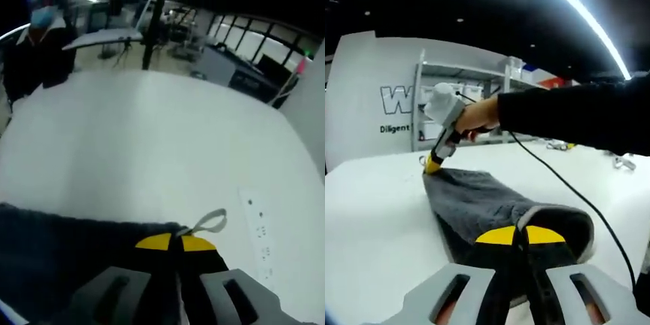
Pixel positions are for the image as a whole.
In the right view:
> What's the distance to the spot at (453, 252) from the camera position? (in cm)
19.6
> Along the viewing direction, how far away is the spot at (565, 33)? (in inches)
79.6
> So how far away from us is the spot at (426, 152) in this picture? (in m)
1.045
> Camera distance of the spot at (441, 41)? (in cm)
223.1
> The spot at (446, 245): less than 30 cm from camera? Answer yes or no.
yes
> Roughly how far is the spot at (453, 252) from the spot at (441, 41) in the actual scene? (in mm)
3194
